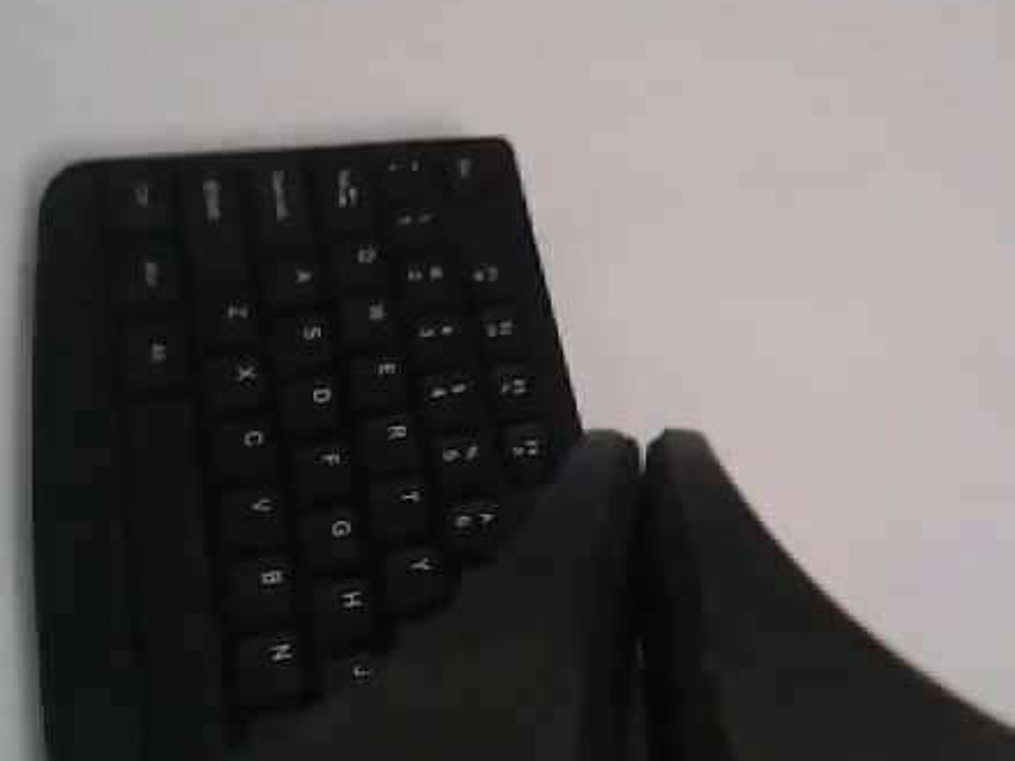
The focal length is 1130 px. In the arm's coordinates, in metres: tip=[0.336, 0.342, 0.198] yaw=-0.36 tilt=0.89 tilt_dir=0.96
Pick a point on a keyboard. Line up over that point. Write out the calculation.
Keyboard: pixel (284, 416)
Spot straight below the gripper: (369, 753)
Offset right in the picture: about -0.036 m
Offset up in the picture: about 0.082 m
Picture right, in the arm's axes = (cos(yaw), sin(yaw)) = (cos(-0.36), sin(-0.36)) = (0.936, -0.352)
Picture up, in the arm's axes = (-sin(yaw), cos(yaw)) = (0.352, 0.936)
Move = offset right * picture right + offset up * picture up = -0.036 * (0.936, -0.352) + 0.082 * (0.352, 0.936) = (-0.005, 0.089) m
Target = tip + move = (0.336, 0.342) + (-0.005, 0.089) = (0.331, 0.431) m
Length of the move = sqrt((-0.005)^2 + 0.089^2) = 0.089 m
Lined up before moving (within 0.02 m)? 0.089 >= 0.02, so no
